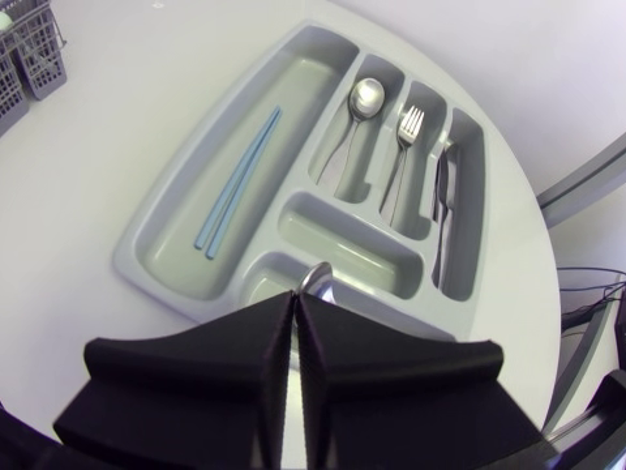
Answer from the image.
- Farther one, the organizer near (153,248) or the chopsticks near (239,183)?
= chopsticks
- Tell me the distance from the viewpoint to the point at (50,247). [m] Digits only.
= 0.178
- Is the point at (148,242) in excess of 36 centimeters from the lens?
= No.
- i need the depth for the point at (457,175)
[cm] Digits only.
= 35.0
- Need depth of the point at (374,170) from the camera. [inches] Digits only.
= 11.1
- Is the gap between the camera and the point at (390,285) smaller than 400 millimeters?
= Yes.
